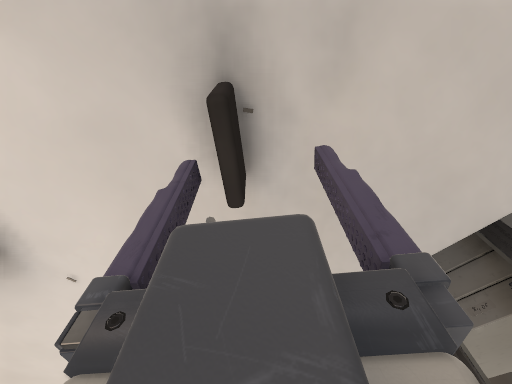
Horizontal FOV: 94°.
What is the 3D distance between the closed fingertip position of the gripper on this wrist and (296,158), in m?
0.063

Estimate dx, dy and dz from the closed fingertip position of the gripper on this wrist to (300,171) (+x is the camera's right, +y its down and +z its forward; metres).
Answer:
(0.042, 0.001, 0.057)

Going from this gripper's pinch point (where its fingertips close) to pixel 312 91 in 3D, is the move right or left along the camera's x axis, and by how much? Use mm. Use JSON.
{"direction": "right", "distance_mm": 44}

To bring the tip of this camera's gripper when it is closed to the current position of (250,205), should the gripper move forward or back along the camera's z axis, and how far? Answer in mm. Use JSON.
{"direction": "forward", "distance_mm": 78}

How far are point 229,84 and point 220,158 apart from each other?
0.184 ft

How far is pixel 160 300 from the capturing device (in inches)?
1.44

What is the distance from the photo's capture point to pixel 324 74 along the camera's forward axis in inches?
7.07

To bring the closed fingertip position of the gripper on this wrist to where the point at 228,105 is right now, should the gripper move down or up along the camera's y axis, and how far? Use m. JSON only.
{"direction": "up", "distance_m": 0.032}

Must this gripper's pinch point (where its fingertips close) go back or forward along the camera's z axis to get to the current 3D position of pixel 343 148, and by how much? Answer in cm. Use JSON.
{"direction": "forward", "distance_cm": 4.5}

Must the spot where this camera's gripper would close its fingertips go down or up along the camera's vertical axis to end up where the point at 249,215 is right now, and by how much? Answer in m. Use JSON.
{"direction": "down", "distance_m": 0.045}

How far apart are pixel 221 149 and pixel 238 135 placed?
1.25 inches

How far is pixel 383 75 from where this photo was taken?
180 mm

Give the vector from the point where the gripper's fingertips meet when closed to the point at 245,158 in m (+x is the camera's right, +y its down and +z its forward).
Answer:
(-0.010, -0.011, 0.049)

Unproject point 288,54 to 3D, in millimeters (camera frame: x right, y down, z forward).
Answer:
(24, -100, 172)

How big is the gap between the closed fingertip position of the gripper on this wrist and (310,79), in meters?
0.079

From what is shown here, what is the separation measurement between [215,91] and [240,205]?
3.21 inches

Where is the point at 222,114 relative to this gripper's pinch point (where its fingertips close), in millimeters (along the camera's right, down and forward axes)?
(-20, -27, -23)

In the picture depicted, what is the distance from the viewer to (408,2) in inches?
6.18

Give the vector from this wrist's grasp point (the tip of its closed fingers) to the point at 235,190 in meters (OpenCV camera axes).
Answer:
(-0.015, 0.019, 0.006)

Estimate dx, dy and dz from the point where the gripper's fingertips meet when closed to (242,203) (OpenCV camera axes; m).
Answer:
(-0.010, 0.029, 0.014)
